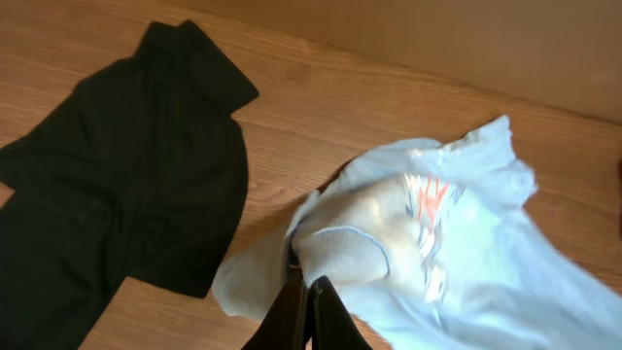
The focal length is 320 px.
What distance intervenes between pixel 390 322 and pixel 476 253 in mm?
161

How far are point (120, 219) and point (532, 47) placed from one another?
0.58 meters

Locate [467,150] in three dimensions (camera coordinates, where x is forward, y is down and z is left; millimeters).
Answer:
(494, -41, -244)

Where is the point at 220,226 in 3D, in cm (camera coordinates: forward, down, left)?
(43.9, 6.9, 12.8)

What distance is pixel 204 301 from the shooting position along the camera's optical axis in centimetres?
42.0

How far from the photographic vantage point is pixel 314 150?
1.587ft

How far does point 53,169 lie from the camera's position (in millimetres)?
417

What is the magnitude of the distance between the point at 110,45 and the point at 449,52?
509 millimetres

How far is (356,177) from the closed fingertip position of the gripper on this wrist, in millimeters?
376

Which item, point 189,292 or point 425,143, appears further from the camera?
point 425,143

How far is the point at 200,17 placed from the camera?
50.4cm

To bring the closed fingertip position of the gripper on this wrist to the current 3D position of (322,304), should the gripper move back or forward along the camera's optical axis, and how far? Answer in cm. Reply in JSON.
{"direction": "back", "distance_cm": 2.3}

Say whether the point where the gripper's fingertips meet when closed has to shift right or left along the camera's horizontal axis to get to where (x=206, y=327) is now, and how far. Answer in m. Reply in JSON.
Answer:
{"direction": "left", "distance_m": 0.139}

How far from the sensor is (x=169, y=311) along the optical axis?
0.41m

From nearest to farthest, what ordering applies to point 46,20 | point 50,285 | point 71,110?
point 50,285 → point 71,110 → point 46,20

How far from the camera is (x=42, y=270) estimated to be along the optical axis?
0.39 m

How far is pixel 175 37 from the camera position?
1.569ft

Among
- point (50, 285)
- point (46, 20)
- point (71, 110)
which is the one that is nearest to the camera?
point (50, 285)

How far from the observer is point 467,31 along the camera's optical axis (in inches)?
16.19

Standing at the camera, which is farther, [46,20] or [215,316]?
[46,20]

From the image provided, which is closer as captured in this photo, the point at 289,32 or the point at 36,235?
the point at 36,235

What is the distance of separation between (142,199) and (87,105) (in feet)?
0.53

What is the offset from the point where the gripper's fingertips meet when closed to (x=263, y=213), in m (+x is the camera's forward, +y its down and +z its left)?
(0.359, 0.019, 0.069)

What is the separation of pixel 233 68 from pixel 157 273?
31.5 cm

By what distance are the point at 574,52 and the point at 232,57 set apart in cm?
47.5

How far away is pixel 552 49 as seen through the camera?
40.7 cm

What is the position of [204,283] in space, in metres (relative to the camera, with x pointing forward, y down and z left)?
(0.420, 0.143, 0.144)
